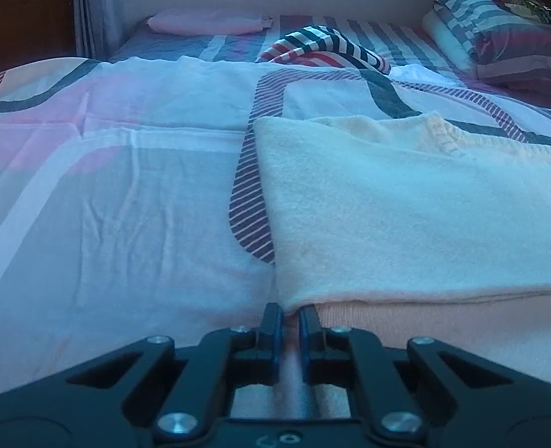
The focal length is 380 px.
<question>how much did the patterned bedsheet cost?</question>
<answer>can't tell that from a photo.</answer>
<question>Pick the nearer of the spot at pixel 517,308 and the spot at pixel 336,166.</question>
<answer>The spot at pixel 517,308, by the look of it.</answer>
<question>what is distance between the spot at 453,230 and the bed at 96,205</question>
<answer>Just about 8.0 inches.</answer>
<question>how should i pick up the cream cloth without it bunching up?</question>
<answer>pinch it gently near a corner or edge and lift slowly so it doesn't drag the sheet underneath along.</answer>
<question>Judging by depth only, is the spot at pixel 513,36 nearer to the viewer than the spot at 453,230?</question>
<answer>No</answer>
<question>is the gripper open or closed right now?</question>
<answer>it looks nearly closed, with just a narrow gap between the fingertips.</answer>
<question>Please identify which of the bed at 96,205 and the spot at pixel 444,74 is nearest the camera.</question>
<answer>The bed at 96,205 is closer to the camera.</answer>
